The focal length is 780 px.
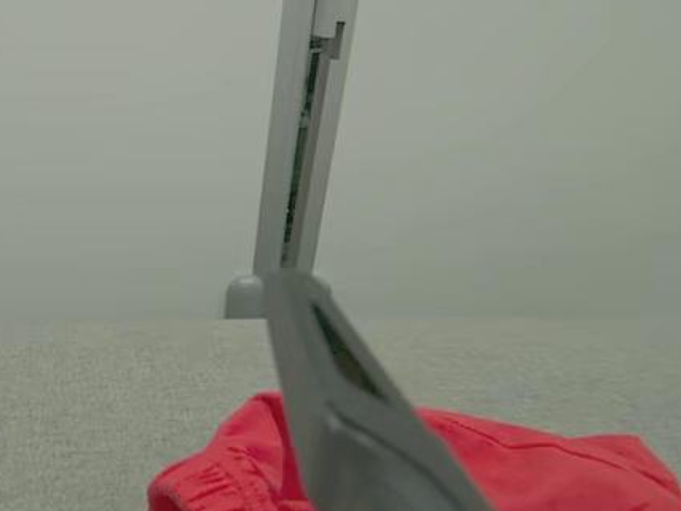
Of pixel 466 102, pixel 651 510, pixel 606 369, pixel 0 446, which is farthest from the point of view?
pixel 466 102

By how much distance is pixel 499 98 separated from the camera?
0.84 metres

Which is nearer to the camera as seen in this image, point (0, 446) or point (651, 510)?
point (651, 510)

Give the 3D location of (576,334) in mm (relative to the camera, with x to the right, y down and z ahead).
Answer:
(142, 49, 542)

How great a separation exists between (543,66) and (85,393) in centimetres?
62.2

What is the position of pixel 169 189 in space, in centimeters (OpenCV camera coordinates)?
(-16.7, -6.6, 75.7)

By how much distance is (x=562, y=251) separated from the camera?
0.94 meters

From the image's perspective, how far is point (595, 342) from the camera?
532 millimetres

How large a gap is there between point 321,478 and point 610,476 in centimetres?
21.8

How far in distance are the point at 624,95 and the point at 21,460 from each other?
29.46 inches

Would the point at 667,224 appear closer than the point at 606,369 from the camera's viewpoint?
No

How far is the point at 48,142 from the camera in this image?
2.285 ft

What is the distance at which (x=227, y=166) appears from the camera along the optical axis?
76.9 centimetres

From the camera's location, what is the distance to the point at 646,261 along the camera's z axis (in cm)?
98.0

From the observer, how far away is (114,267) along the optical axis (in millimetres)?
768

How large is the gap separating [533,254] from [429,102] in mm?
221

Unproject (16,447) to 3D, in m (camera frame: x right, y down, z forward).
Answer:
(-0.140, 0.086, 0.322)

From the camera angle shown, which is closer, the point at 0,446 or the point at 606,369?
the point at 0,446

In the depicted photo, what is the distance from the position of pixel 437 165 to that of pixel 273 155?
0.17 meters

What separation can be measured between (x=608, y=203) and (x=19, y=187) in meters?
0.62

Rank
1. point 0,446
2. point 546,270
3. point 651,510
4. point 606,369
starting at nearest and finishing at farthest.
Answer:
point 651,510, point 0,446, point 606,369, point 546,270

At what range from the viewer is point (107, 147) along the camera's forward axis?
0.72 m

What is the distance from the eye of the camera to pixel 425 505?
75mm
